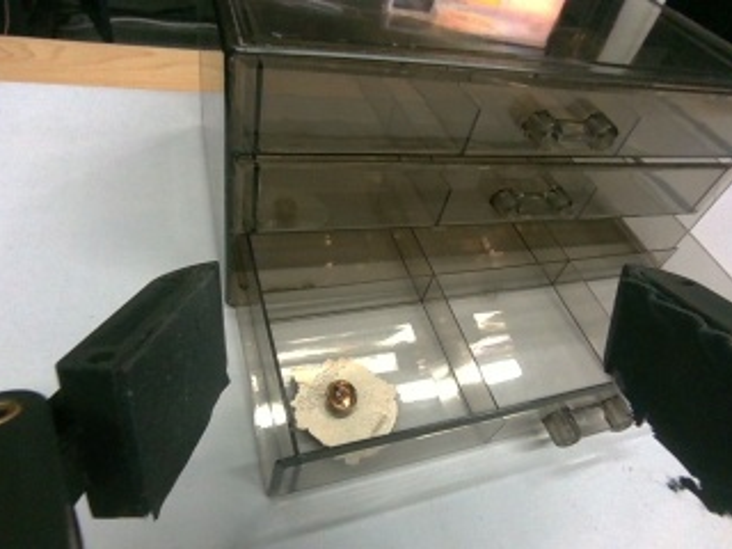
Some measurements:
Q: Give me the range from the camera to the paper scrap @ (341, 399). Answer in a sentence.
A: The z-distance from the camera to the paper scrap @ (341, 399) is 174mm.
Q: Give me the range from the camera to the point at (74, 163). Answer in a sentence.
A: The z-distance from the camera to the point at (74, 163) is 238mm.
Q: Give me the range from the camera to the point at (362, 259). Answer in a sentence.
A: The z-distance from the camera to the point at (362, 259) is 228mm.
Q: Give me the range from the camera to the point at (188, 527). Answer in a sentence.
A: The z-distance from the camera to the point at (188, 527) is 146mm.
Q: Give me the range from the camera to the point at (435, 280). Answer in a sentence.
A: The z-distance from the camera to the point at (435, 280) is 230mm.
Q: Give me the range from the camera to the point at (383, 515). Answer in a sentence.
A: The z-distance from the camera to the point at (383, 515) is 160mm.
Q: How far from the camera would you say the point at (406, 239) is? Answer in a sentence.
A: The camera sees the point at (406, 239) at a depth of 236mm.
